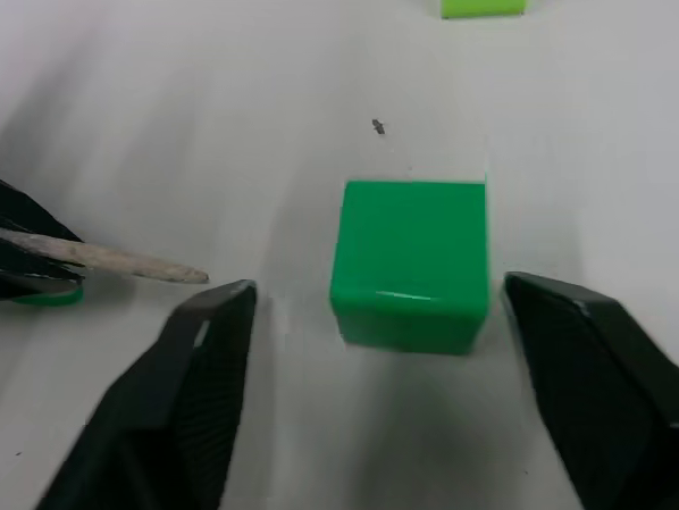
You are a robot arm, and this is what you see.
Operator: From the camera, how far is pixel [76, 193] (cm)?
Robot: 14.1 cm
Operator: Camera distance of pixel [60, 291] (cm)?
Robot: 10.3 cm
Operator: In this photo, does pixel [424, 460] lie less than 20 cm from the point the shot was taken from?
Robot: Yes
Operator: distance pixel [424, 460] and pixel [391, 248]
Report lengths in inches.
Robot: 1.7 in
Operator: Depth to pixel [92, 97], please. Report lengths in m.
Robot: 0.168 m
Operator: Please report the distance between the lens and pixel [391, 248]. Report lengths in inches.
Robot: 3.4 in
